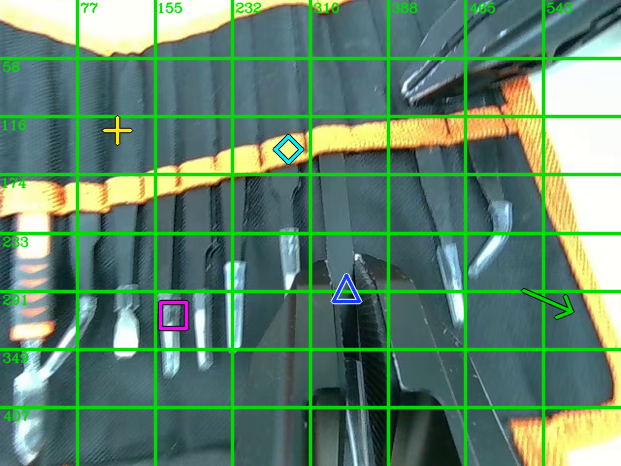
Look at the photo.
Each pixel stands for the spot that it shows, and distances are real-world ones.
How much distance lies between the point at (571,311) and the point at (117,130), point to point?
About 154 millimeters
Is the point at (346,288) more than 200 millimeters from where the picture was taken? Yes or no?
No
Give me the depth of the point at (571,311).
About 102 millimeters
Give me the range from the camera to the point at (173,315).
About 118 millimeters
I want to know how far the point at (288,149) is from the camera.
About 121 millimeters
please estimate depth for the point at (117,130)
About 134 millimeters
